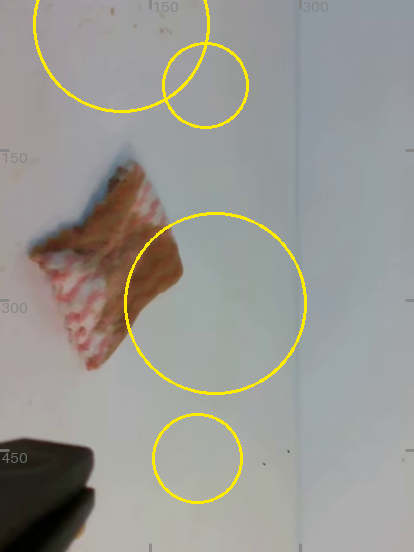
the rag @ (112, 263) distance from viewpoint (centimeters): 34
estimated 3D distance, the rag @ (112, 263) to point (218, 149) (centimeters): 17
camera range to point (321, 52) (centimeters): 56
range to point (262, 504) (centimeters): 55
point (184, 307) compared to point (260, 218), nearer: point (184, 307)
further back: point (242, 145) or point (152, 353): point (242, 145)
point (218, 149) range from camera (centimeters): 45
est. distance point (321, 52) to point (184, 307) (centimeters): 32
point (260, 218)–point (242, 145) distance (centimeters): 8
